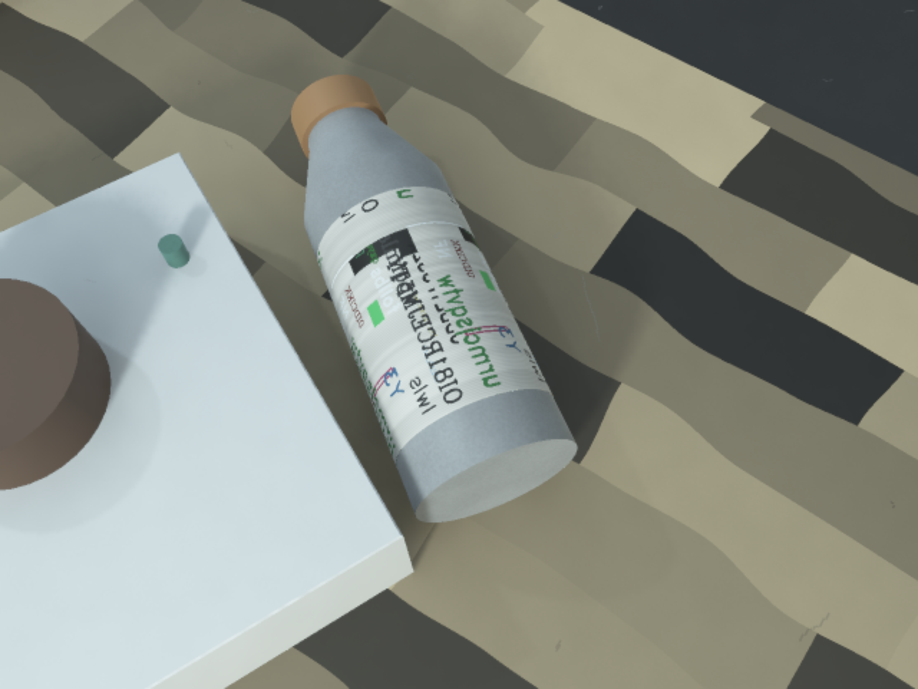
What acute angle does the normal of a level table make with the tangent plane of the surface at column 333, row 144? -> around 60°
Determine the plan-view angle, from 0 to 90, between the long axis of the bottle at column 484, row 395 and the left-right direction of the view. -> around 68°
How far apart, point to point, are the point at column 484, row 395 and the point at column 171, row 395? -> around 3.2 inches
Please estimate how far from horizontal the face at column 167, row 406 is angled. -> around 0°
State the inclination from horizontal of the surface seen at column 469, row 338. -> around 13°
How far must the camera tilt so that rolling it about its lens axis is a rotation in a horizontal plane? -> around 27°
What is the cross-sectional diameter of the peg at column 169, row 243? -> around 0.3 inches
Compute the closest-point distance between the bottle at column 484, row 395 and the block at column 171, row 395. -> around 0.3 inches
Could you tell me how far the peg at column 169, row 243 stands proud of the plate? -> around 0.3 inches
